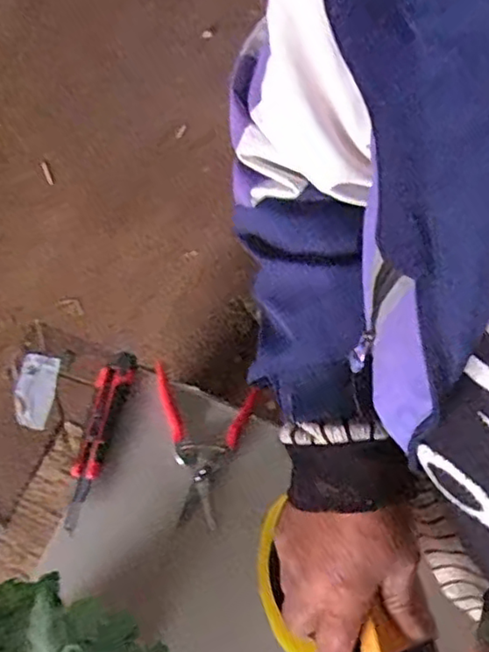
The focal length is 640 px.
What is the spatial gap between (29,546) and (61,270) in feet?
3.212

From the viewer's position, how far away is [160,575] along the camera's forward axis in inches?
25.82

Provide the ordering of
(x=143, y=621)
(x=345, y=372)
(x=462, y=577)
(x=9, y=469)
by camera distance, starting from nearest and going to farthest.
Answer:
(x=345, y=372)
(x=462, y=577)
(x=143, y=621)
(x=9, y=469)

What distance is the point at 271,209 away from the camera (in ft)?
1.295

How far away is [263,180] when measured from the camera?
38.6 centimetres

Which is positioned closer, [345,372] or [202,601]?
[345,372]

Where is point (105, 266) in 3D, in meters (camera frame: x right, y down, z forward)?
(-0.335, -0.140, 1.593)

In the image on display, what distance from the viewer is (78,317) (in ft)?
5.178

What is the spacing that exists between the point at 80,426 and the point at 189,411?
0.125 metres

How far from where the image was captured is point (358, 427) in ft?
1.196

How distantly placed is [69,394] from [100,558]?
18.2 centimetres

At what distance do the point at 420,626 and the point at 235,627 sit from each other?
1.047 feet

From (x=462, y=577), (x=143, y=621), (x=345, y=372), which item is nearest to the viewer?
(x=345, y=372)

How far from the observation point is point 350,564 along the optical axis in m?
0.373

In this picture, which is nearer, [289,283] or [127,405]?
[289,283]

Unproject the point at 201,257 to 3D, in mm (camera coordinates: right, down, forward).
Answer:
(-99, -160, 1543)

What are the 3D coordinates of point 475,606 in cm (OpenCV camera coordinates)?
(17.4, 21.2, 46.4)

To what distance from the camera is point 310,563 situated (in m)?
0.389

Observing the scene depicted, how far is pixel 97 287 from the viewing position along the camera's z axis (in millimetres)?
1605

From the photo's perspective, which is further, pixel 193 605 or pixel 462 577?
pixel 193 605

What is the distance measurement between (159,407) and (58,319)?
965 millimetres

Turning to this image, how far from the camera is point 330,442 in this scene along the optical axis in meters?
0.371

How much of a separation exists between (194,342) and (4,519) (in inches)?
29.46
